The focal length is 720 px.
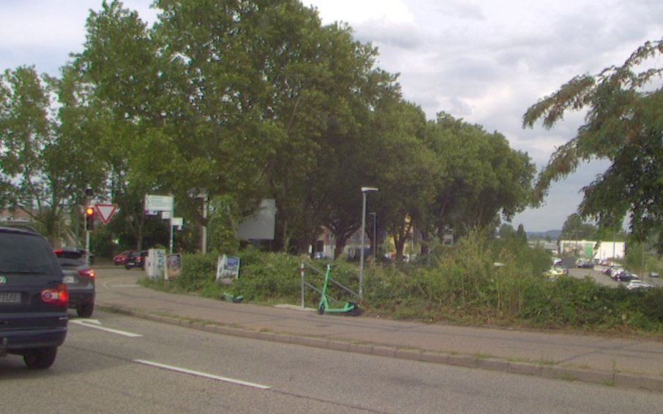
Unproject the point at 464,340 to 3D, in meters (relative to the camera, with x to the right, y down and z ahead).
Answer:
(2.24, 2.15, 11.80)

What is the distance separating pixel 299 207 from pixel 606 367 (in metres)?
48.4

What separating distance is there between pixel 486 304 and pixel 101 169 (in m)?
56.3

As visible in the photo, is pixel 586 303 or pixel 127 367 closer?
pixel 127 367

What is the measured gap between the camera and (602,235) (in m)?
11.9

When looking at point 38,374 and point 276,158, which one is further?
point 276,158

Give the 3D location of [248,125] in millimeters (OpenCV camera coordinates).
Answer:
(-5299, -5050, 47529)

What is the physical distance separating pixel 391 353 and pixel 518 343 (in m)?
2.10

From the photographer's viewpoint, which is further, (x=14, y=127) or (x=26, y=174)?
(x=26, y=174)

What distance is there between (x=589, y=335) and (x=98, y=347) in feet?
27.0

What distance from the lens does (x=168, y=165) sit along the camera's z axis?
4163cm

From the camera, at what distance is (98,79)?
45357 mm

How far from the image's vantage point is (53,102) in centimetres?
6429

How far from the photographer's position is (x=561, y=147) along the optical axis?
1249 centimetres

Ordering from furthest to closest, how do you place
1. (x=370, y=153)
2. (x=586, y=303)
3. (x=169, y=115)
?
(x=370, y=153), (x=169, y=115), (x=586, y=303)

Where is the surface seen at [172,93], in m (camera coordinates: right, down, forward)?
(-9.19, -6.36, 43.44)

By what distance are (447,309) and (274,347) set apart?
4.46 metres

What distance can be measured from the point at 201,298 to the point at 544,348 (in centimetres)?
1333

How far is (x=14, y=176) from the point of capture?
197 ft

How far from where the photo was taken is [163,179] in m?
42.9

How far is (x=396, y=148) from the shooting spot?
2144 inches

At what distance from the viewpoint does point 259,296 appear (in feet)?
66.6

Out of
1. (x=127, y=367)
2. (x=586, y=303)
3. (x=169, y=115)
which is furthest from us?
(x=169, y=115)
